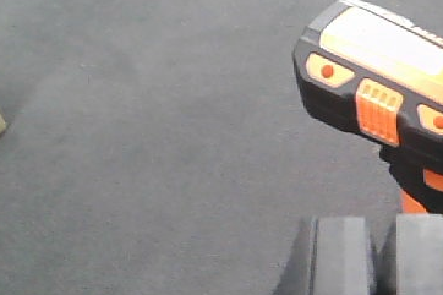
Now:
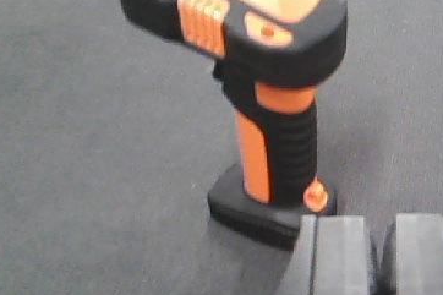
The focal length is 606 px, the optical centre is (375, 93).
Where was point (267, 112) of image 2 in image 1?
[433, 191]
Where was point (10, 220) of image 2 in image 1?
[197, 288]
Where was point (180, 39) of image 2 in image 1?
[356, 130]
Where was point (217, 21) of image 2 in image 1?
[392, 113]
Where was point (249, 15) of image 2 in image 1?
[421, 106]
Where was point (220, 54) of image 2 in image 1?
[394, 143]
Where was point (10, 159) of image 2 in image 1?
[193, 228]
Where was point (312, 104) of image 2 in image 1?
out of view
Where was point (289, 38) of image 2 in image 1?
out of view
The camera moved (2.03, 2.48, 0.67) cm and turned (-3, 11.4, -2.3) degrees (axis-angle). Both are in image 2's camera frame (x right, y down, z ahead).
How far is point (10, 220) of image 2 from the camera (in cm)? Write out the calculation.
Match in image 1: (197, 288)
Lens distortion: too large to triangulate
Depth by eye ≈ 36.5 cm
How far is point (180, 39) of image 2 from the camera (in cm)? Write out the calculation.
Match in image 1: (356, 130)
Lens distortion: small
Without the rotation = (356, 130) rotated by (3, -11.4, 2.3) degrees = (232, 95)
Parallax in y = 95 − 39 = 56 px
Pixels from centre = 95 − 93 = 2 px
Depth = (focal length × move down − pixels from centre × move ahead) ÷ parallax = (606 × 2.48 − 2 × 0.67) ÷ 56 = (1502.88 − 1.34) ÷ 56 = 1501.54 ÷ 56 = 26.8 cm
